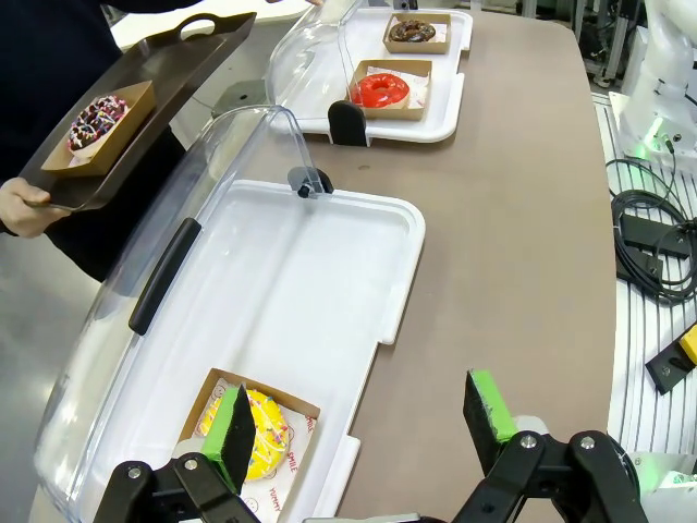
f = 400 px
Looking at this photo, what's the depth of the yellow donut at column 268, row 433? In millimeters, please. About 345 millimeters.
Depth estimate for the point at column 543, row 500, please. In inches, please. About 11.9 inches.
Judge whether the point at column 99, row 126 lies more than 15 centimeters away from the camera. Yes.
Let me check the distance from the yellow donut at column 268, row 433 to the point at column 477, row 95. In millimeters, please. About 590 millimeters.
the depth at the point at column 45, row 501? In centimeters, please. About 35.8 centimeters.
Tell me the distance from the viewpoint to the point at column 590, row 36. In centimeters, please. About 162.4 centimeters.
